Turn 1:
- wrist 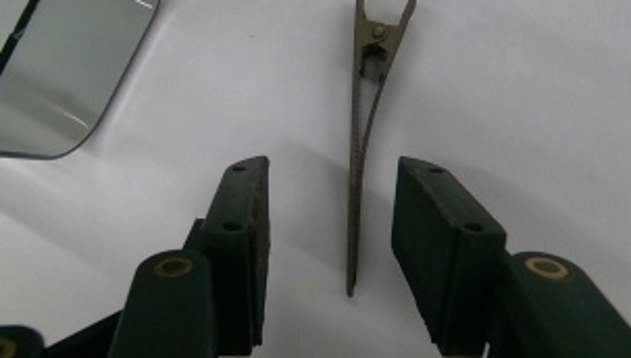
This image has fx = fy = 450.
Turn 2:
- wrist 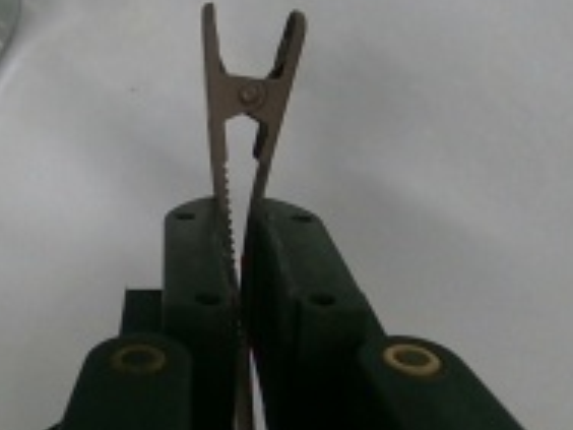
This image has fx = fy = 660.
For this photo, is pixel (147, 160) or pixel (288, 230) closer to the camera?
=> pixel (288, 230)
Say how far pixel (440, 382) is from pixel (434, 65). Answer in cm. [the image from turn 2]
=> 9.0 cm
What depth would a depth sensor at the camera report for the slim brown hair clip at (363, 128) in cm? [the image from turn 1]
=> 12.3 cm
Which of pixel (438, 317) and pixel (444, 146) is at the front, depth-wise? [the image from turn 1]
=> pixel (438, 317)
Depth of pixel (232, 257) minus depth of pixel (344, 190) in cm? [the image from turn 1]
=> -5.3 cm
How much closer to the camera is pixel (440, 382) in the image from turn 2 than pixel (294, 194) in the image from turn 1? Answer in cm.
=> 5.5 cm
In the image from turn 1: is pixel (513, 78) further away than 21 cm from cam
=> no
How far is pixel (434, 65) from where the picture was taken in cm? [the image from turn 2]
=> 14.4 cm
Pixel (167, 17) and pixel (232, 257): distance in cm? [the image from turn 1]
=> 8.4 cm
